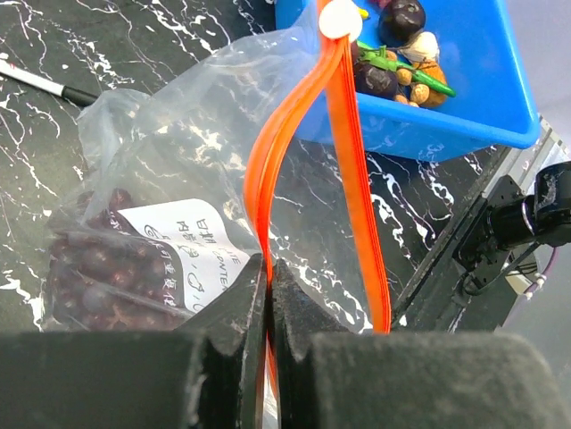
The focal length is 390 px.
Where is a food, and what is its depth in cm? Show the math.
Pixel: (402, 27)
Endpoints: (378, 23), (425, 23)
Size in the image = 425 - 378 = 47 px
Actual size ≈ 6.2 cm
Distance = focal length · actual size / size in the image = 390 · 6.2 / 47 = 51.4 cm
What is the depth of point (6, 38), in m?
0.347
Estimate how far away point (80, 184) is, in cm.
33.8
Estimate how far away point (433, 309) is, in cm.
46.8
